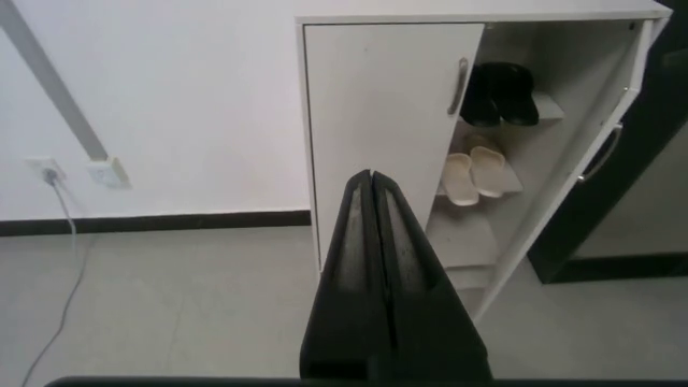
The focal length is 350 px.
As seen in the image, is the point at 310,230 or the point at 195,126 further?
the point at 310,230

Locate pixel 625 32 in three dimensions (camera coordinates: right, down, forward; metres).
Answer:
(0.441, -0.256, 0.547)

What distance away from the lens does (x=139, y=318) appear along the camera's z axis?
1.009 metres

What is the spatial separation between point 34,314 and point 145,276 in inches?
11.96

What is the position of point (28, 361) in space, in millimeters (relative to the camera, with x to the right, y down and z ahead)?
(-834, 439, 941)

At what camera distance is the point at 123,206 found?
3.666ft

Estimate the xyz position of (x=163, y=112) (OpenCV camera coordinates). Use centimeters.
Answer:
(-44.7, -21.3, 88.6)

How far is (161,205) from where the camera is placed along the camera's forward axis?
1.122 meters

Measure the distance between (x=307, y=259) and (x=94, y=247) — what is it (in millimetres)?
705

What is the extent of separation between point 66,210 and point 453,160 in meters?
1.179

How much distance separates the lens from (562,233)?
973mm

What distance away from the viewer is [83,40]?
0.755 m

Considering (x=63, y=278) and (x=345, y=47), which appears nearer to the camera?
(x=345, y=47)

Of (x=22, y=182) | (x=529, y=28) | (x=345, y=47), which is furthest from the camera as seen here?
(x=22, y=182)

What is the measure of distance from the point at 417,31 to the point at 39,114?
94.0 centimetres

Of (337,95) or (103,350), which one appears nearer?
(337,95)

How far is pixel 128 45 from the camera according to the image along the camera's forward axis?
768mm

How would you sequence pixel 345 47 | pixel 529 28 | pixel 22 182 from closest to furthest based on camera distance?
pixel 345 47, pixel 529 28, pixel 22 182

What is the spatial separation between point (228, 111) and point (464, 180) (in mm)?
614

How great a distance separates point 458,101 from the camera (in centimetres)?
56.8

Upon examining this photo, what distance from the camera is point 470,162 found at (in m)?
0.876

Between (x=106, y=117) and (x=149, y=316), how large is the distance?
560 millimetres

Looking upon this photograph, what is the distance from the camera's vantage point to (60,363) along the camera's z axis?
3.064 ft
